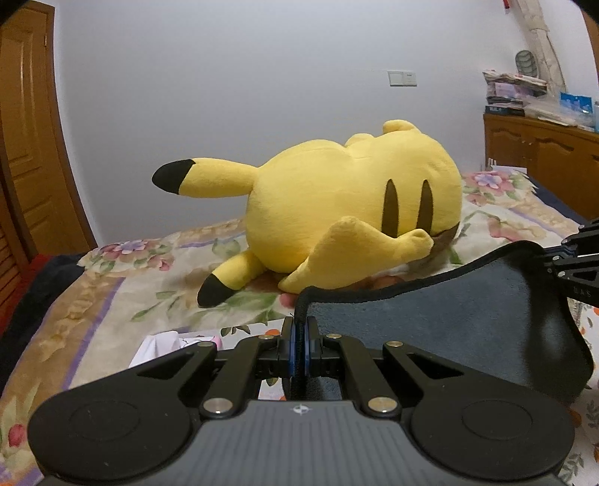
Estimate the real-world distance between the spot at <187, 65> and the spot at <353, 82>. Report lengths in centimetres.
89.5 centimetres.
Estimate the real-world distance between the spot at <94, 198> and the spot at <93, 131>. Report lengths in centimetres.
42.1 centimetres.
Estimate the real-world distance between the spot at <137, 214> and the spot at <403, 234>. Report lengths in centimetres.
156.2 centimetres.
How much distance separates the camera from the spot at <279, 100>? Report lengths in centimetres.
127.4 centimetres.
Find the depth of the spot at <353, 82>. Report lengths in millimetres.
1261 millimetres.
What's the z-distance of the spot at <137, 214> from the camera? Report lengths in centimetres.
144.3 centimetres.
